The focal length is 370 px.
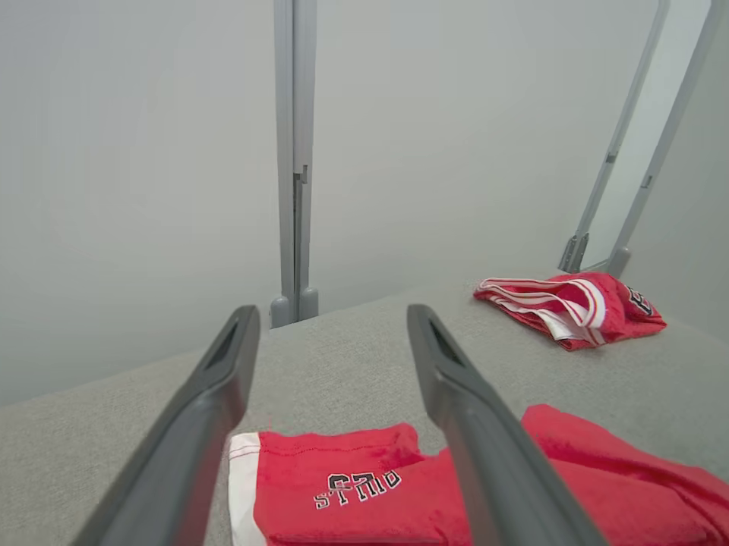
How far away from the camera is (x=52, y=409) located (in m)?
0.330

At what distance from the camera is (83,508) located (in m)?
0.241

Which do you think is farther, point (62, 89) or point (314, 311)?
point (314, 311)

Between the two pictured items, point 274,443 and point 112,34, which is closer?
point 274,443

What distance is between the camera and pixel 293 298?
0.798 meters

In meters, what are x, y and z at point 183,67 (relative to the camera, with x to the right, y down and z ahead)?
(-0.251, -0.289, 0.512)

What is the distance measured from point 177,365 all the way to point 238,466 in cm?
17.6

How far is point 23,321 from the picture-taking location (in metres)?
0.522

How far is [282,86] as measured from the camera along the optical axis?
604 millimetres

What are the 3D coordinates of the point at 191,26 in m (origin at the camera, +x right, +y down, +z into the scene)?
(-0.233, -0.337, 0.499)

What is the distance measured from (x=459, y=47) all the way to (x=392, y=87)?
0.562 feet

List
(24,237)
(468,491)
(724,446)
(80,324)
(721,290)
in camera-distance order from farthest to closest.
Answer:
(721,290)
(80,324)
(24,237)
(724,446)
(468,491)

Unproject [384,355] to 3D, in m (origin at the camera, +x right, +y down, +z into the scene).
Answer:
(0.025, 0.094, 0.423)

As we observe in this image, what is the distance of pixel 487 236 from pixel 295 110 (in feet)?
2.171

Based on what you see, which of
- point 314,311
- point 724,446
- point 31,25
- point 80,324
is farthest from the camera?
point 314,311

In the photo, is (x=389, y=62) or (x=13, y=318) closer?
(x=13, y=318)

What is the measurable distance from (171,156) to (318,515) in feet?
1.743

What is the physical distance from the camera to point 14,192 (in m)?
0.457

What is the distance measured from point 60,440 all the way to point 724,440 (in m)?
0.618

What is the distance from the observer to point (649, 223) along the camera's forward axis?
111.2cm

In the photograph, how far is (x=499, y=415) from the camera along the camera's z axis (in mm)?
70

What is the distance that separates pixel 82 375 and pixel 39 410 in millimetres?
327

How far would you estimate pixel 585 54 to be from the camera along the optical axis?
947 mm
